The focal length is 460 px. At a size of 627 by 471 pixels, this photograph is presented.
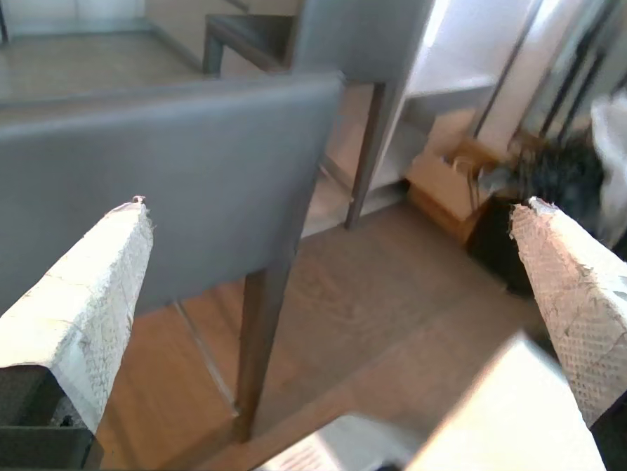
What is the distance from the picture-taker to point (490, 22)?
66.13 inches

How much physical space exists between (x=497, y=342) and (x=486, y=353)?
73 mm

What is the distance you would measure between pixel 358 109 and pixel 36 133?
1.328 meters

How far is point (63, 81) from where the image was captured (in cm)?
191.3

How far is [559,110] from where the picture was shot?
5.282 feet

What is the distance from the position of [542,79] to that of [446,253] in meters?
0.690

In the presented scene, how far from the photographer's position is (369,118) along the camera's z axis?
1342mm

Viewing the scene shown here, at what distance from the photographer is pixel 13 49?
2023 millimetres

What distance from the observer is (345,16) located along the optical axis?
3.325 ft

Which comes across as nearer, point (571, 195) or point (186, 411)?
point (186, 411)

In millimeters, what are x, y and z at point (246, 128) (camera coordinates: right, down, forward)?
(-61, -97, 414)

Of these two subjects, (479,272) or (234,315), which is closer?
(234,315)

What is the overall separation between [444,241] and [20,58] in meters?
1.974

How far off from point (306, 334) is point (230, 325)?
199mm

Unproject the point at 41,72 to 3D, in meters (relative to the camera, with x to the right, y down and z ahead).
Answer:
(-1.179, -0.706, 1.922)

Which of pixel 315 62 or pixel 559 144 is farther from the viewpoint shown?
pixel 559 144

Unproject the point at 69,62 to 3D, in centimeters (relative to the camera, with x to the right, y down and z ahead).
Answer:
(-112.4, -79.3, 204.6)

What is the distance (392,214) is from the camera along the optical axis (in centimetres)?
171.8

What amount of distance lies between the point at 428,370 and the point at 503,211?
585 millimetres

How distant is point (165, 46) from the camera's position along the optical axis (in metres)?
2.418

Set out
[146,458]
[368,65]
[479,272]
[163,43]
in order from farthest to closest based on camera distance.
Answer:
[163,43], [479,272], [368,65], [146,458]

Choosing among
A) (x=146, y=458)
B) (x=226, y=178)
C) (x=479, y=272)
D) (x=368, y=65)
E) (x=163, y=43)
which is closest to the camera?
(x=226, y=178)

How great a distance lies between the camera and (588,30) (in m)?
1.490
